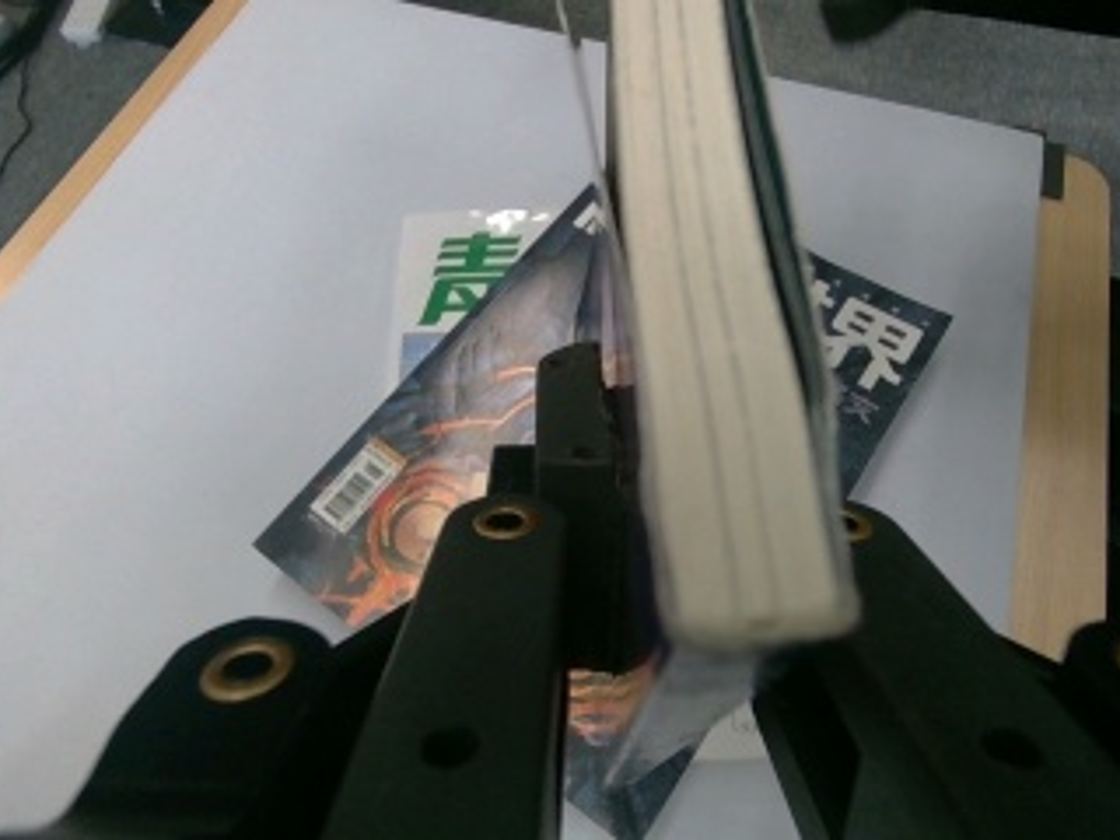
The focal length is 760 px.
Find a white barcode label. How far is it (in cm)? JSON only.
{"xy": [372, 470], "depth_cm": 31.6}
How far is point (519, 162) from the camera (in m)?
0.426
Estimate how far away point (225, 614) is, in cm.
31.5
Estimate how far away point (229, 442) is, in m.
0.351
